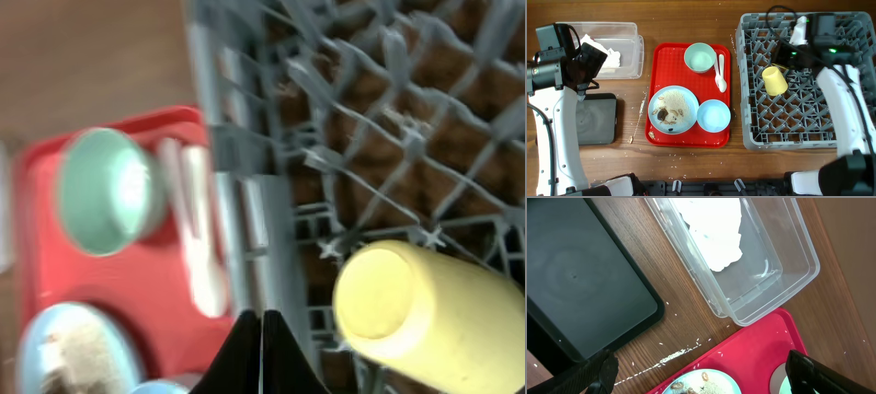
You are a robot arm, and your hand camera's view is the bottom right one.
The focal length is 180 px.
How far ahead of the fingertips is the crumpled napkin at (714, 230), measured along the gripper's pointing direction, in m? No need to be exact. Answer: About 0.26 m
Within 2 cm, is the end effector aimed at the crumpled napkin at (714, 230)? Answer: Nope
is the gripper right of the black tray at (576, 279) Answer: Yep
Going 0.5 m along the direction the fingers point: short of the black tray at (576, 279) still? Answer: Nope
